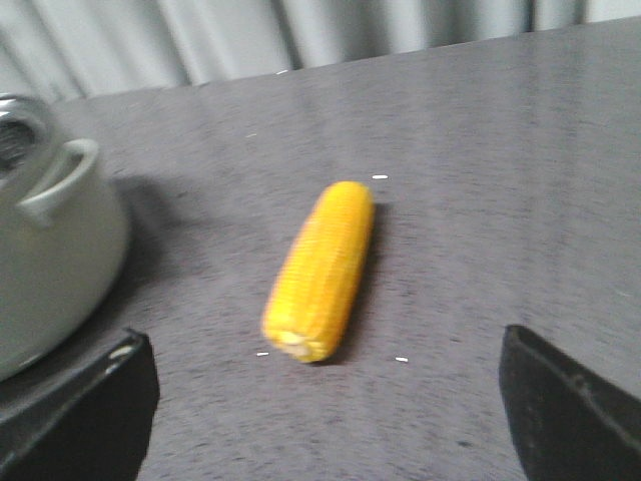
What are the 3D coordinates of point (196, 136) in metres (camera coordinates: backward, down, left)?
(-0.584, -0.111, 0.152)

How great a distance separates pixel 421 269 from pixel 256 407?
5.94 inches

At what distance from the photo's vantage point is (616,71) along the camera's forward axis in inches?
19.12

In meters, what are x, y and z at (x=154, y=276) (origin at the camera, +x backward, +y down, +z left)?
(-0.424, 0.040, 0.146)

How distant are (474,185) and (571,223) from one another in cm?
8.2

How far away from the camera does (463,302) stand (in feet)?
1.099

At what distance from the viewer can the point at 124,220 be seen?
432 mm

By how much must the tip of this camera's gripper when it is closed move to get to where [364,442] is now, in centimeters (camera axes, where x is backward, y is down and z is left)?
(-16.5, 9.0, -2.2)

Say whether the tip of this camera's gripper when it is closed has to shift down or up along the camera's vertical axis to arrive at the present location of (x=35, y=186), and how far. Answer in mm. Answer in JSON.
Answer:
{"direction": "up", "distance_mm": 60}

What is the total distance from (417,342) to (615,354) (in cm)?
11.4

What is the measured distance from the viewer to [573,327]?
1.001 feet

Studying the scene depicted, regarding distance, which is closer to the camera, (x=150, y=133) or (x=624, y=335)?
(x=624, y=335)

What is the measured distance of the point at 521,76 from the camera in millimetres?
518

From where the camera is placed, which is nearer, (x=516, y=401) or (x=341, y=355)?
(x=516, y=401)

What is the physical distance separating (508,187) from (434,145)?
3.57 inches

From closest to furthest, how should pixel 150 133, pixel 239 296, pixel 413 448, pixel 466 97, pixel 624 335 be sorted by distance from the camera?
pixel 413 448, pixel 624 335, pixel 239 296, pixel 466 97, pixel 150 133

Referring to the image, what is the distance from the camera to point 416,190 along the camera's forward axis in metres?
0.427

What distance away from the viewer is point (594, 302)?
31.4 centimetres

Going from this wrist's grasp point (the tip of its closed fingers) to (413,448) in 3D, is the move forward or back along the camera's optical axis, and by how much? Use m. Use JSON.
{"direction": "forward", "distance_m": 0.157}

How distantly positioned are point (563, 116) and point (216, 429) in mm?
394

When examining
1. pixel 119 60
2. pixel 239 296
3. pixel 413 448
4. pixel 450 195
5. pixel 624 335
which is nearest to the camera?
pixel 413 448

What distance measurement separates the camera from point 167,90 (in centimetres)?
69.4

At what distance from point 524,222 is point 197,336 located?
10.22 inches

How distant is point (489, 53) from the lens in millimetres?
568

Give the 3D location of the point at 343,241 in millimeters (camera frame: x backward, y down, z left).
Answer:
(-343, 8, -13)

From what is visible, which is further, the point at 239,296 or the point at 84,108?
the point at 84,108

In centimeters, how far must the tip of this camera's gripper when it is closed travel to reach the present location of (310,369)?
21.5
